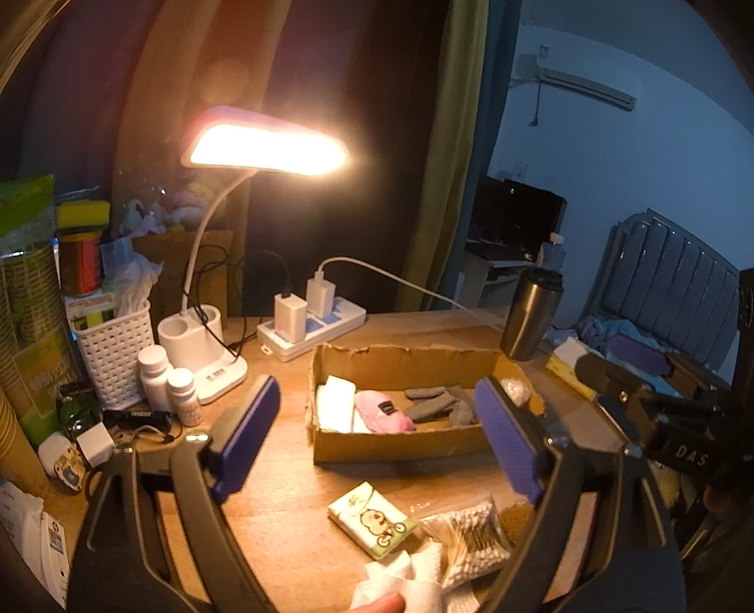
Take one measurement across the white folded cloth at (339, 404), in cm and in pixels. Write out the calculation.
Physical size ≈ 4.2 cm
Edge pixels: (315, 403), (353, 405)
Size in the image = √((353 - 315)² + (405 - 403)²) = 38 px
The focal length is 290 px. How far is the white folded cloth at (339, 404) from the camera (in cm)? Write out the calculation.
Distance from the camera = focal length · physical size / size in the image = 290 · 4.2 / 38 = 32.1 cm
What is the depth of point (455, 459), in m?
0.288
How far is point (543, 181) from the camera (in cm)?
172.0
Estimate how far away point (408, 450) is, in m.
0.260
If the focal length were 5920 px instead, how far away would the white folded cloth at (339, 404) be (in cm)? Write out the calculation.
Distance from the camera = focal length · physical size / size in the image = 5920 · 4.2 / 38 = 654.3 cm
